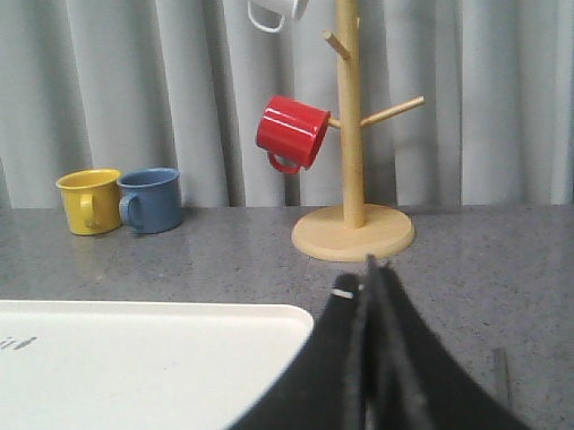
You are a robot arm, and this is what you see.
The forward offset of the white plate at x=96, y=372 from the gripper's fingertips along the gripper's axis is 257 mm.
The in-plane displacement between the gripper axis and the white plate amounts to 211 mm left and 241 mm down.
